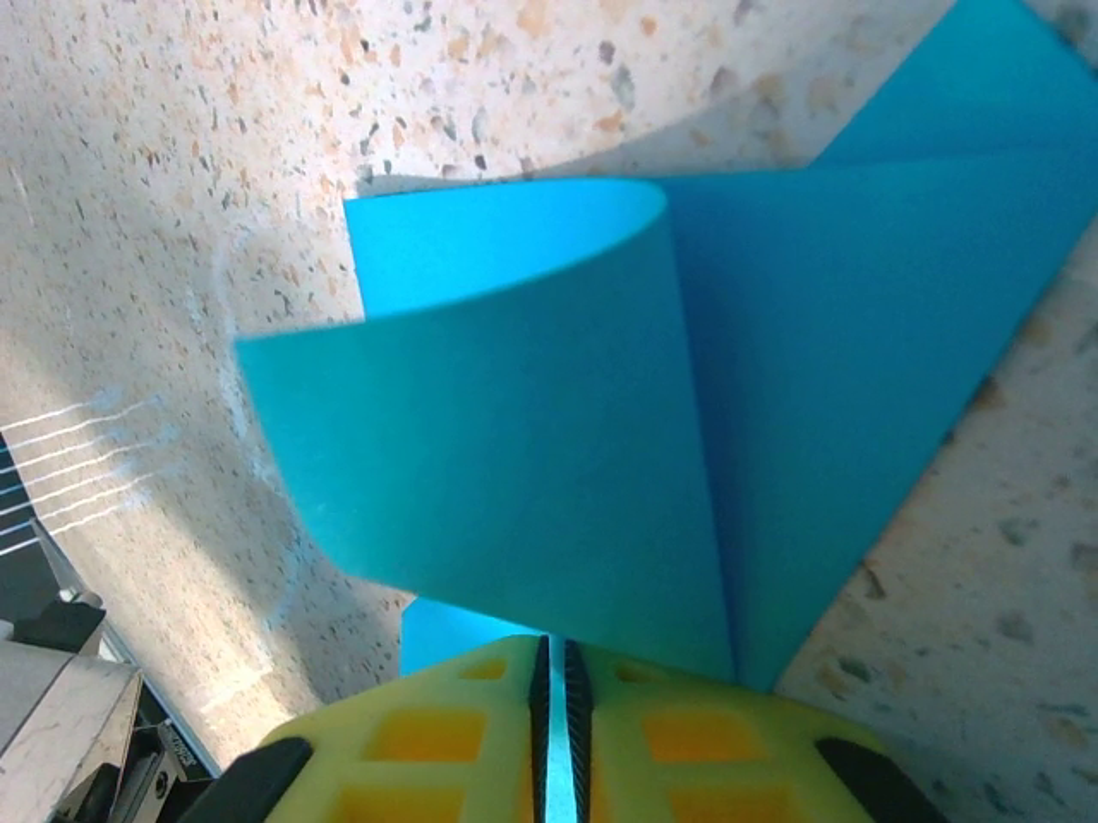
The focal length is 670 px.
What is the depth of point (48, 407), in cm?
32.6
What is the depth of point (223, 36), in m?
0.100
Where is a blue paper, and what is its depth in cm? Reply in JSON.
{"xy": [642, 335], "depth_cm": 6.1}
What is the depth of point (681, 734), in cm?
6.8
